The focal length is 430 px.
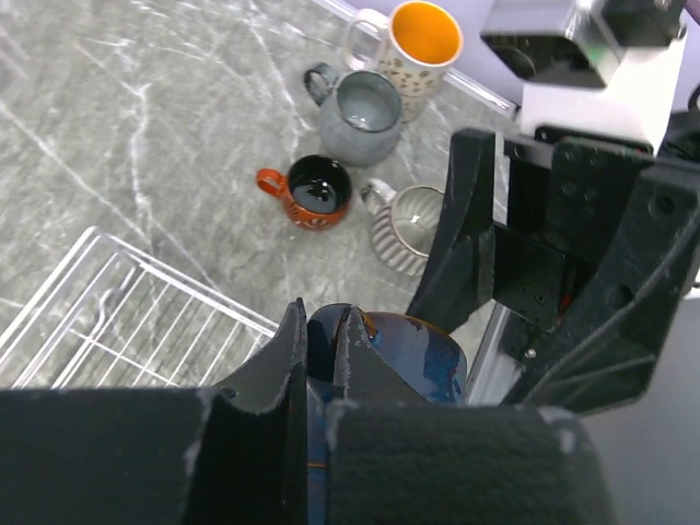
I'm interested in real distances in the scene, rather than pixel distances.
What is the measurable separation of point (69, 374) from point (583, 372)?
0.457m

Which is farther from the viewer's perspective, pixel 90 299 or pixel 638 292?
pixel 90 299

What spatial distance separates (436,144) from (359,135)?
0.161 metres

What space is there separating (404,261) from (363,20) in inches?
10.98

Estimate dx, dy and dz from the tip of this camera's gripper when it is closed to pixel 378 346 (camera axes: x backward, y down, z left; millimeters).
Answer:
(-8, 12, -17)

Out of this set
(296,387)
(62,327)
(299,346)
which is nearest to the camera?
(296,387)

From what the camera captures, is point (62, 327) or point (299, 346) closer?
point (299, 346)

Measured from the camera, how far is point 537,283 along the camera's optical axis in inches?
8.48

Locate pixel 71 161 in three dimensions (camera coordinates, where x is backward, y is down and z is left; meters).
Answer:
(-0.472, -0.116, 0.308)

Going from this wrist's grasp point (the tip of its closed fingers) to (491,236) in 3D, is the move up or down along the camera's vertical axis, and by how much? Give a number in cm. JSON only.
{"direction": "up", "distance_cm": 3.2}

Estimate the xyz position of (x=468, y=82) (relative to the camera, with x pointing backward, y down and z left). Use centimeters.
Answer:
(-63.7, -27.4, -18.0)

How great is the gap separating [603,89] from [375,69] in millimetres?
401

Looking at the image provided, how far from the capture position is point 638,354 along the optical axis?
169 millimetres

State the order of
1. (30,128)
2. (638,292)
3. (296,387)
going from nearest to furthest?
(296,387) < (638,292) < (30,128)

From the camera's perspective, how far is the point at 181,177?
49.5 cm

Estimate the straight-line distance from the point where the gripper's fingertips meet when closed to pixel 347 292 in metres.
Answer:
0.359

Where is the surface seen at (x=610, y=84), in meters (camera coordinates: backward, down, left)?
(-0.161, -0.069, -0.100)

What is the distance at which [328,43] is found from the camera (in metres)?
0.585

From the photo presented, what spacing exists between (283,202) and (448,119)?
0.281 m

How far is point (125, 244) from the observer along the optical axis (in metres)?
0.451

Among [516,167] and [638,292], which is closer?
[638,292]

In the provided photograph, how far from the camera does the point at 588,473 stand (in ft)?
0.101

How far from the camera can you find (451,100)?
0.609m

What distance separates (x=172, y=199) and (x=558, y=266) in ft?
1.383

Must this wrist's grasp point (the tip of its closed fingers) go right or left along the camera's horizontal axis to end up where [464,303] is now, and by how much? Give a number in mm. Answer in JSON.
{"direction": "right", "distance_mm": 67}

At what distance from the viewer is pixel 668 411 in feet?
1.814

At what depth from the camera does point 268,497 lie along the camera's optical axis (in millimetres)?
56
